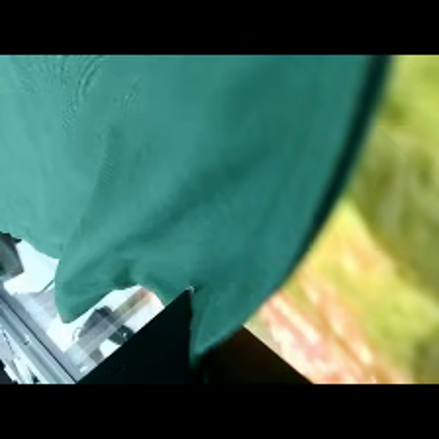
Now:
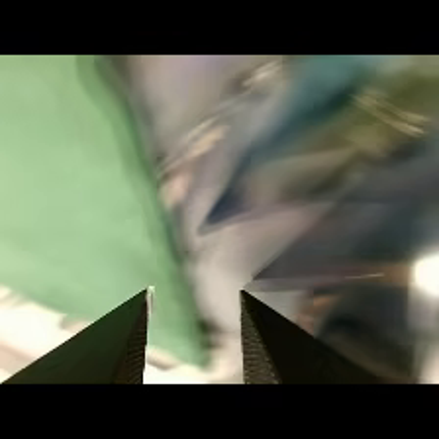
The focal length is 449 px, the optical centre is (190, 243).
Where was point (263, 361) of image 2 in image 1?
on the gripper
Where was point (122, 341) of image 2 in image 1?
on the gripper
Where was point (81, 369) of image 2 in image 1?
on the gripper
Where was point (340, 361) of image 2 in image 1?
on the gripper
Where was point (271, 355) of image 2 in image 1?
on the gripper
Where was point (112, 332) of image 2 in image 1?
on the gripper
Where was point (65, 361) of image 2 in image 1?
on the gripper
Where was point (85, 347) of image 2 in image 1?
on the gripper
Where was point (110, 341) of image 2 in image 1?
on the gripper
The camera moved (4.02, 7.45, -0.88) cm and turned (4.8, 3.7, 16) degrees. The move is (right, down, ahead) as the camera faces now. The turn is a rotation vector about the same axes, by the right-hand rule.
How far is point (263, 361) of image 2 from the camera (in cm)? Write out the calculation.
Same point in image 1: it moves with the camera, so can't triangulate
Depth by eye ≈ 15.8 cm
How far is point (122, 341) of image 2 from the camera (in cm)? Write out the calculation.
Same point in image 1: it moves with the camera, so can't triangulate
Depth by eye ≈ 14.8 cm
